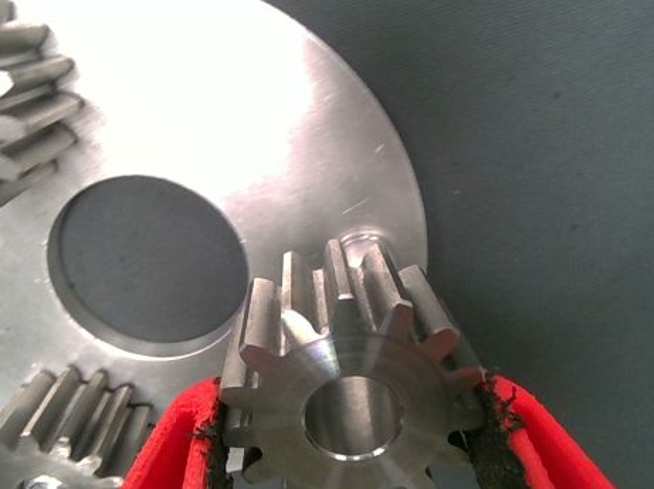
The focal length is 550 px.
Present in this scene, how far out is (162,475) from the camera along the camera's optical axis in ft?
0.241

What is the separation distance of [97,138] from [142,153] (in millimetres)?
10

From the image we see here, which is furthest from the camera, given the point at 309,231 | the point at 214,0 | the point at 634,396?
the point at 634,396

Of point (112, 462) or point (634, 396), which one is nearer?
point (112, 462)

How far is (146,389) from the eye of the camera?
0.482 feet

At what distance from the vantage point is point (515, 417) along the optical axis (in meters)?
0.078

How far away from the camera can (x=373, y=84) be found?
124 mm

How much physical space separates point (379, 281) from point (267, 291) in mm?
21

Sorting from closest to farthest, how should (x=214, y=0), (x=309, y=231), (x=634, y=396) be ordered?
(x=214, y=0), (x=309, y=231), (x=634, y=396)

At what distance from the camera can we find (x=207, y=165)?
0.124 metres

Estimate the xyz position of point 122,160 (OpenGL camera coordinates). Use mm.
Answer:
(-46, 19, -122)

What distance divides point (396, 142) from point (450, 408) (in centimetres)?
6.2

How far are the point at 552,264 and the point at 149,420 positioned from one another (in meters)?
0.117

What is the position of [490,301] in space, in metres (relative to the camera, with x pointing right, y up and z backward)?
(0.043, -0.015, -0.147)

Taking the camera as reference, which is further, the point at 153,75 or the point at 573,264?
the point at 573,264

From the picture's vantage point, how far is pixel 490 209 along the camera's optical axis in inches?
5.37

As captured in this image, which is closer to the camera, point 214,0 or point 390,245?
point 214,0

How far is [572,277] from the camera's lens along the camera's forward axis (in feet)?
0.474

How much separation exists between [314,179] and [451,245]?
40 mm

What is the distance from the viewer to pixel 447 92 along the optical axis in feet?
0.410

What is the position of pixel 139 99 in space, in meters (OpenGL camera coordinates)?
(-0.041, 0.031, -0.117)

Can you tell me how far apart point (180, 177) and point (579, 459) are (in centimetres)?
9.5

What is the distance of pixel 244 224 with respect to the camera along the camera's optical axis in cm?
13.0
